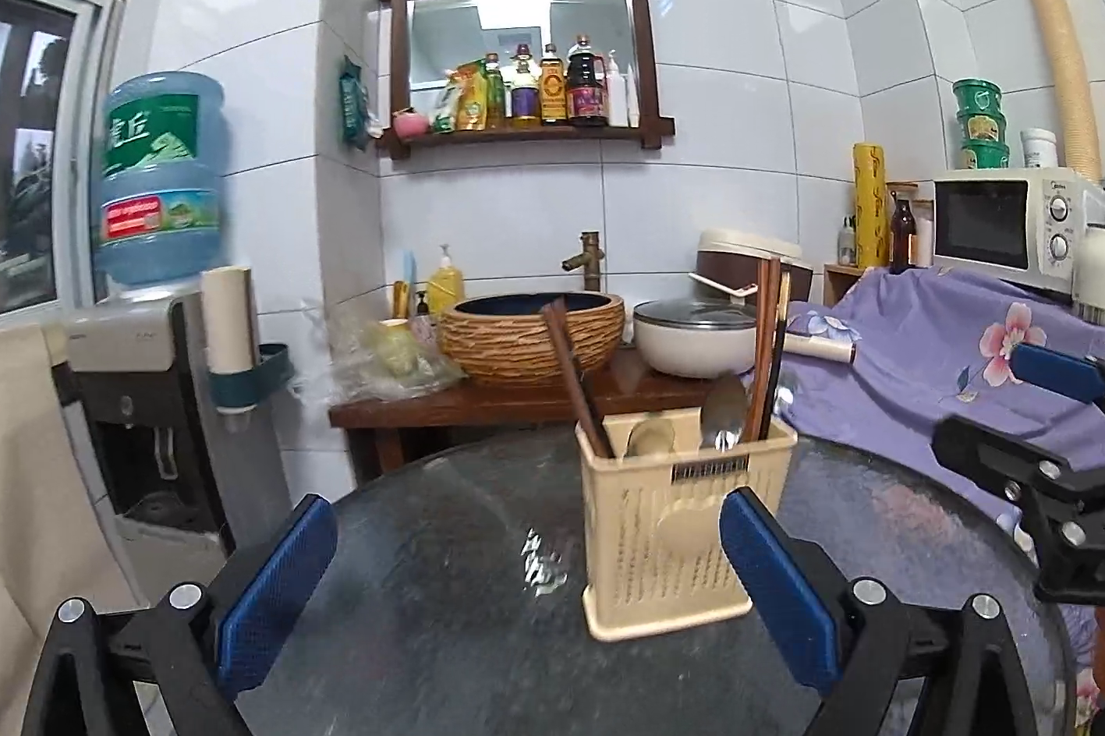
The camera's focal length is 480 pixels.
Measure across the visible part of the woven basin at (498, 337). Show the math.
True size ≈ 36.5 cm
Edges: (439, 342), (620, 335)
Apparent size = √((620 - 439)² + (342 - 335)²) = 181 px
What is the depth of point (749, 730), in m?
0.209
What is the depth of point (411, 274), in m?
1.221
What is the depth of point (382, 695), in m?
0.260
